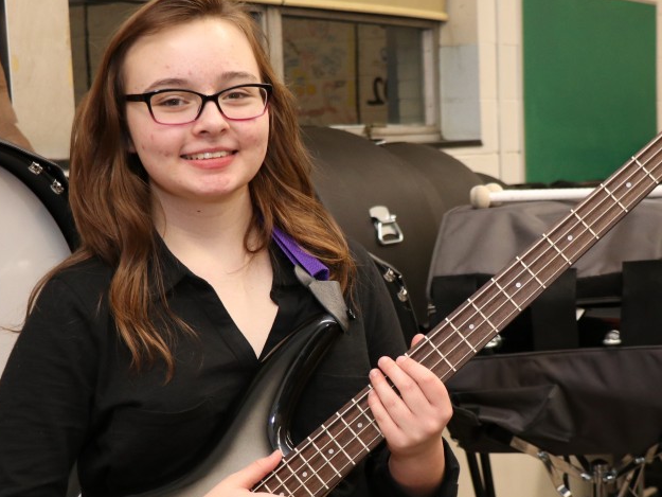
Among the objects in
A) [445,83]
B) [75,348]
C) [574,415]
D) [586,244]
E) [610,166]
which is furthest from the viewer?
[610,166]

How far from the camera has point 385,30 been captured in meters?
3.96

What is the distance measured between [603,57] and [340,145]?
2490 millimetres

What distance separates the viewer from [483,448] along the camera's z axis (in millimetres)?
2289

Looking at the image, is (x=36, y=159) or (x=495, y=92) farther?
(x=495, y=92)

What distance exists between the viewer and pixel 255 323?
1.44m

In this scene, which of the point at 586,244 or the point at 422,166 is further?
the point at 422,166

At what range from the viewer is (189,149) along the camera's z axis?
1.37 metres

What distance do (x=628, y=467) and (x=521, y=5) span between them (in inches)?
88.1

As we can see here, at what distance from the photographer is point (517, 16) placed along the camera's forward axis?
13.8 ft

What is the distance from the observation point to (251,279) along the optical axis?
146 centimetres

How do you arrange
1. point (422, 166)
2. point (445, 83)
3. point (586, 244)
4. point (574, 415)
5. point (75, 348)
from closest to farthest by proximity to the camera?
point (75, 348)
point (586, 244)
point (574, 415)
point (422, 166)
point (445, 83)

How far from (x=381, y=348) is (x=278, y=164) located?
0.27 meters

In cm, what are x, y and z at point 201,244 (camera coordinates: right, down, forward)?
(-16, 0, 145)

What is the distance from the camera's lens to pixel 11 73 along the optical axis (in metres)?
2.44

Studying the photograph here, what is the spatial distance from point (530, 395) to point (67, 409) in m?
1.05

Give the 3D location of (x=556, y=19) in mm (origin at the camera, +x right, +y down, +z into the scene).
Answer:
(849, -860, 4442)

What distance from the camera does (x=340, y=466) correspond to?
1.40m

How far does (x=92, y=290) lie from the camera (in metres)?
1.37

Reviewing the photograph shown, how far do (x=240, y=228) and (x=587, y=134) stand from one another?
3.45m

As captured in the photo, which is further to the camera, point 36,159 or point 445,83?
point 445,83

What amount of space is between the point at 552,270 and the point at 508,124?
2.64 m

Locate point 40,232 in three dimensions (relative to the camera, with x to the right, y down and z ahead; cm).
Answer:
(-45, -2, 186)
